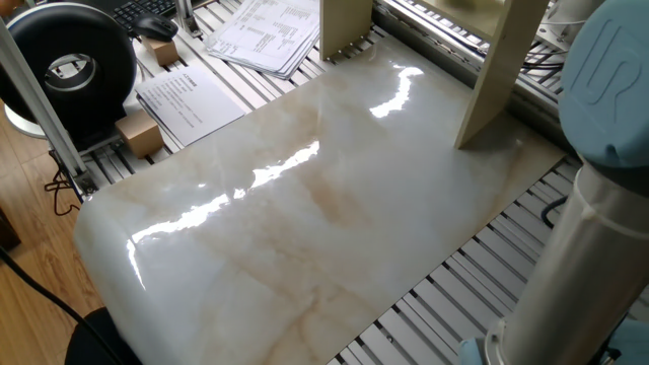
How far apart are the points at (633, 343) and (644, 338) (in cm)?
1.9
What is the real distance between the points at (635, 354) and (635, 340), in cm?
1.9
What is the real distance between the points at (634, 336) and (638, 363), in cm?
3.4
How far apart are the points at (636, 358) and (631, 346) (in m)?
0.01
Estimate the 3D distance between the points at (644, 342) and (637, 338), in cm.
0.8
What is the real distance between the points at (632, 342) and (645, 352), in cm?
1.6
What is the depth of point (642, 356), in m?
0.54
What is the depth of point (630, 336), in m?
0.55
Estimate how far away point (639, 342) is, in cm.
54.6
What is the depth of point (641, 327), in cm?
55.8
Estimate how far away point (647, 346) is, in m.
0.54
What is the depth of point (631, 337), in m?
0.55
